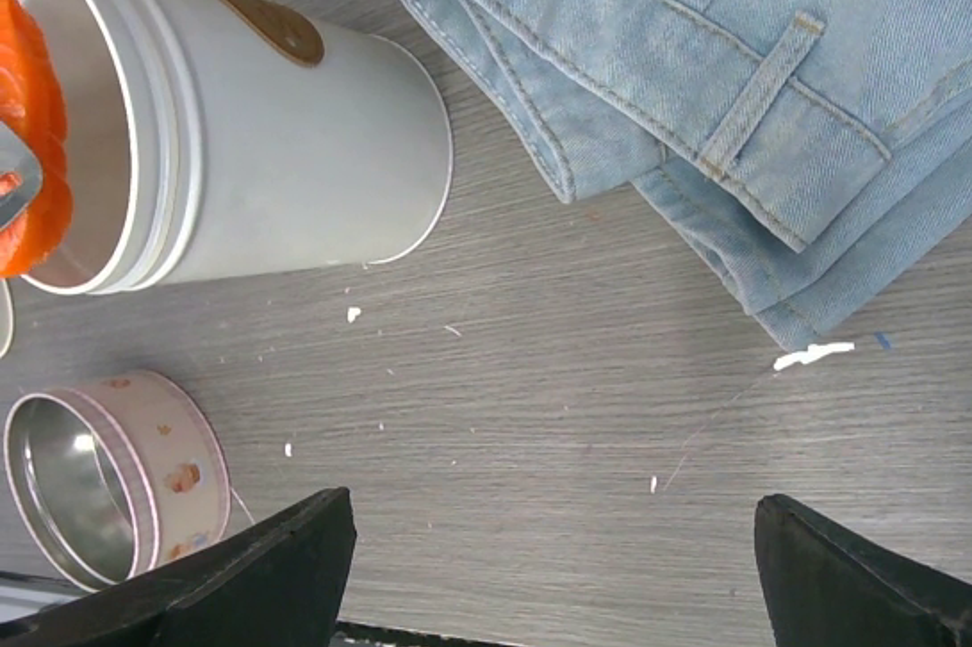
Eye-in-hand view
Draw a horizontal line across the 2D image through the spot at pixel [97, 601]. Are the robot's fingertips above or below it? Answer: In the 2D image, the robot's fingertips are above the spot at pixel [97, 601].
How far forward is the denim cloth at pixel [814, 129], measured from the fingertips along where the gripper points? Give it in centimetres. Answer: The forward distance from the fingertips along the gripper's axis to the denim cloth at pixel [814, 129] is 13.6 cm.
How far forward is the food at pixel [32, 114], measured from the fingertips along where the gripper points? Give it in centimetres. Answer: The forward distance from the fingertips along the gripper's axis to the food at pixel [32, 114] is 9.4 cm.
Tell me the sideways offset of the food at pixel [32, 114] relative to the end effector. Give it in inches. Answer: To be in line with the food at pixel [32, 114], the fingertips should slide 5.3 in to the left.
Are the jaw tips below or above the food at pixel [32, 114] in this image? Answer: The jaw tips appear below the food at pixel [32, 114] in the image.
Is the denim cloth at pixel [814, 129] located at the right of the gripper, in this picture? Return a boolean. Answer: true
